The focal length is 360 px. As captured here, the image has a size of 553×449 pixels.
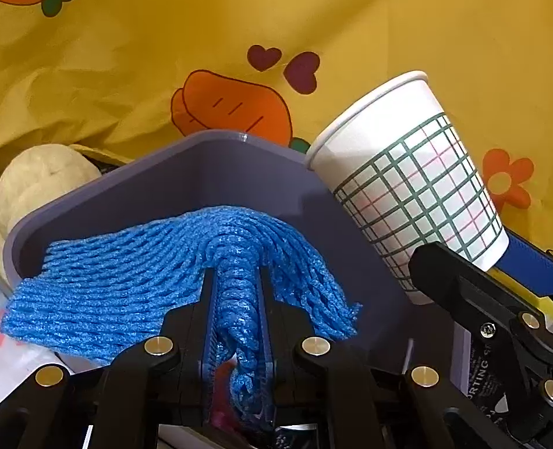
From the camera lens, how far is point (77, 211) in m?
0.184

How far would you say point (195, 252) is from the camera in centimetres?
12.4

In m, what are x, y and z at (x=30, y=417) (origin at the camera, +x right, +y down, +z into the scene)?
(-0.047, 0.040, 0.050)

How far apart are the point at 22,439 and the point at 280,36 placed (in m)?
0.372

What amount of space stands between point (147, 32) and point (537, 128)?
478mm

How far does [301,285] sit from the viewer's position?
0.426 ft

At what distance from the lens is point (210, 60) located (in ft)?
1.192

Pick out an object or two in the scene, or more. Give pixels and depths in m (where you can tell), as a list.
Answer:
- blue foam net sleeve (181, 270)
- purple bin (216, 166): 0.307 m

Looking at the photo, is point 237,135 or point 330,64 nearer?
point 237,135

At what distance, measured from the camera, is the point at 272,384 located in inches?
2.88

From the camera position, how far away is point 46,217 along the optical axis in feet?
0.541

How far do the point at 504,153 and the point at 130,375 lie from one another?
0.377 m

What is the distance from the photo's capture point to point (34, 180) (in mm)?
288

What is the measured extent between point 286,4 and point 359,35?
0.081 metres

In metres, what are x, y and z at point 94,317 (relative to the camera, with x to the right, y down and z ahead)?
(-0.067, 0.037, 0.117)

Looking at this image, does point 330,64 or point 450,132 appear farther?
point 330,64

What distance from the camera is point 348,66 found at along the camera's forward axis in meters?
0.343

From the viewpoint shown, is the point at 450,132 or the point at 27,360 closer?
the point at 450,132
